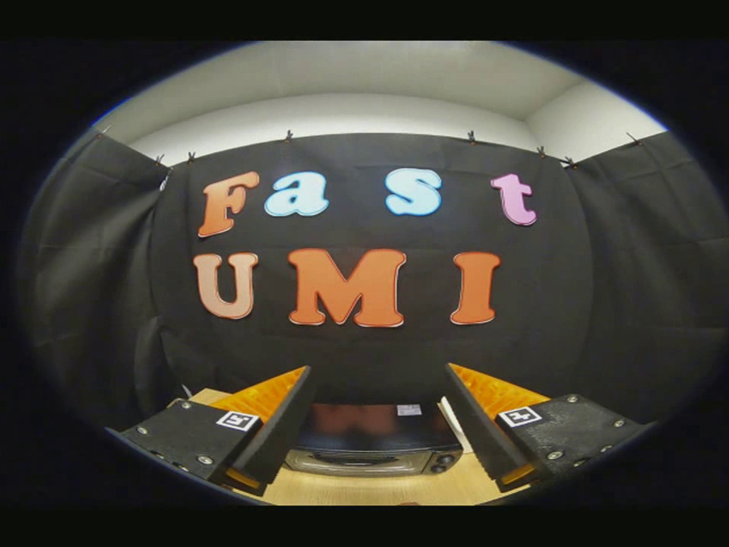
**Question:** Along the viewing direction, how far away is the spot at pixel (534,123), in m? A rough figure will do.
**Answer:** 1.54

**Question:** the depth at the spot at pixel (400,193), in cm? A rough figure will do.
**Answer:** 83

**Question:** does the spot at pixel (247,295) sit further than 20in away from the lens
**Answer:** yep

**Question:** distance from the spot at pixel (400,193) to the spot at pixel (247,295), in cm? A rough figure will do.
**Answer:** 69

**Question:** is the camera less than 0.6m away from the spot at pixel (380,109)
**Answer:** nope

